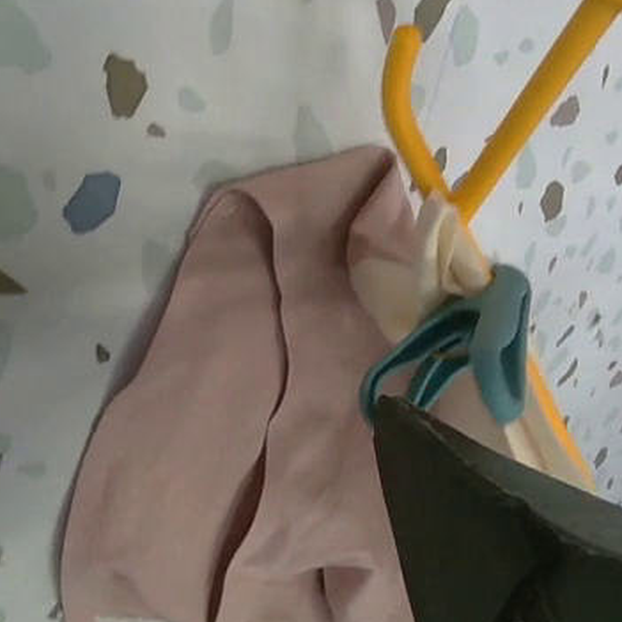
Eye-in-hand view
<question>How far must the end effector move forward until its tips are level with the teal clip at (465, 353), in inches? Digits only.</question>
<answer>0.5</answer>
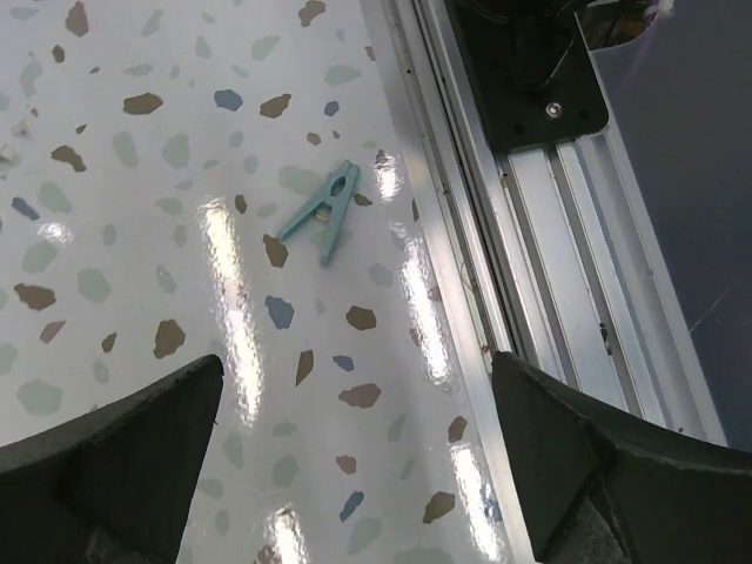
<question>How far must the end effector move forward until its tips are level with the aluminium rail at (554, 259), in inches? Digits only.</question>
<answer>3.9</answer>
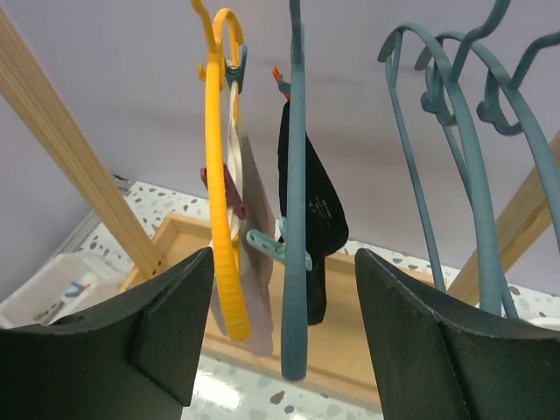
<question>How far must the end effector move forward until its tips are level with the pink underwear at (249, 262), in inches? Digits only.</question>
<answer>3.4</answer>
